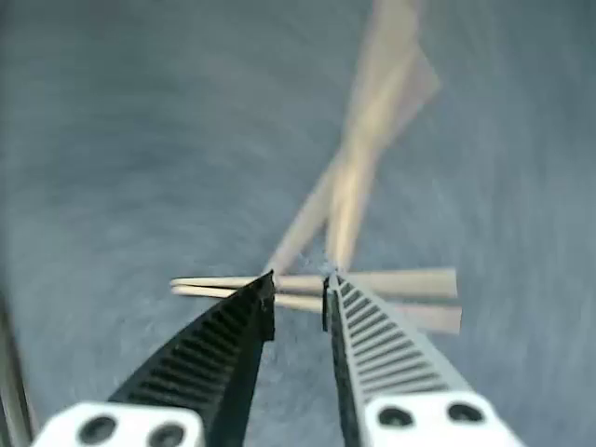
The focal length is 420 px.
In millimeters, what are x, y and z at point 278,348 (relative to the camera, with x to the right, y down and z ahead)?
(-13, 85, 288)

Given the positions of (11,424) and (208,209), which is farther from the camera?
(11,424)

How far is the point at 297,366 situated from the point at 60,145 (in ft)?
0.83

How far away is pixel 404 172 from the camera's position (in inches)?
9.84

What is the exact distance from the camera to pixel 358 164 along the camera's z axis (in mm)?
259

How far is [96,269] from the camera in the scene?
333mm

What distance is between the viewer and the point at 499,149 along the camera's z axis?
9.15 inches

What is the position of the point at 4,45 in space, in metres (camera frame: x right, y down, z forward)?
(-0.247, -0.150, 0.351)

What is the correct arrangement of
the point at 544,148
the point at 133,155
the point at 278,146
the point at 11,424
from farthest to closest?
the point at 11,424 > the point at 133,155 > the point at 278,146 > the point at 544,148

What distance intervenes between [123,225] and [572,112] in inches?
11.81

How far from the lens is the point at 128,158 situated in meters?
0.32

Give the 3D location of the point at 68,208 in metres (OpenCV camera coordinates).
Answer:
(-0.184, -0.013, 0.339)

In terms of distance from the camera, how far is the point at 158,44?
0.30 meters

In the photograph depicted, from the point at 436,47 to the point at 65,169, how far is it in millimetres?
287

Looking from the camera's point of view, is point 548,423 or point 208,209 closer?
point 548,423

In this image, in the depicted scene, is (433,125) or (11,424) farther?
(11,424)

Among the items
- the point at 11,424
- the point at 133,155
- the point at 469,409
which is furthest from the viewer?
the point at 11,424

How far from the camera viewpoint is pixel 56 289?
0.35 m

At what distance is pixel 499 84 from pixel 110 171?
0.892ft

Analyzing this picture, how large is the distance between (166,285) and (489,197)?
22.6cm

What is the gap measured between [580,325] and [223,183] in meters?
0.23

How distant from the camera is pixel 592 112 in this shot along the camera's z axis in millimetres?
217

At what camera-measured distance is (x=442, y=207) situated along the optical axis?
0.24 metres
